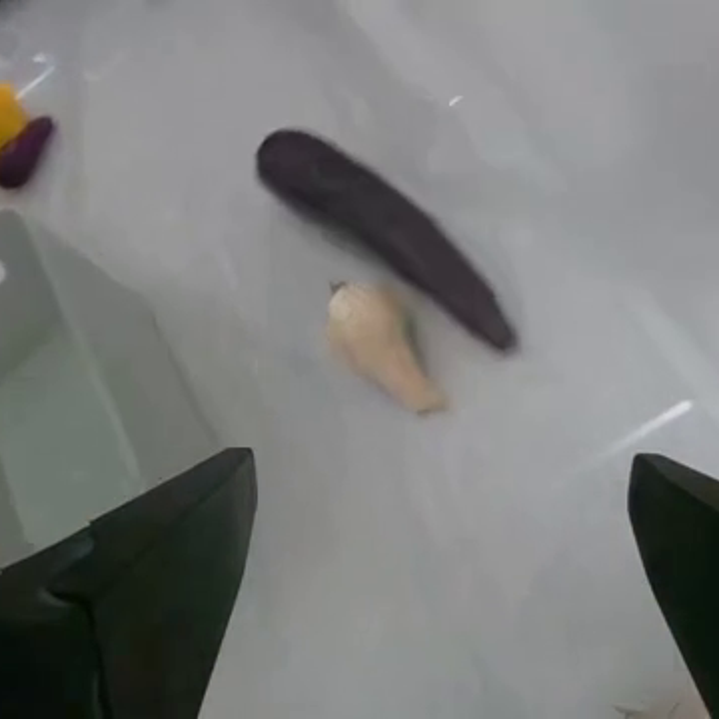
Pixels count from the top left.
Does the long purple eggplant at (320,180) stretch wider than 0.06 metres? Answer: no
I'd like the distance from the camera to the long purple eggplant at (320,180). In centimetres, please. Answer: That's 30.7 centimetres.
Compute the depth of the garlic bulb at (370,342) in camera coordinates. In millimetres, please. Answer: The garlic bulb at (370,342) sits about 281 millimetres away.
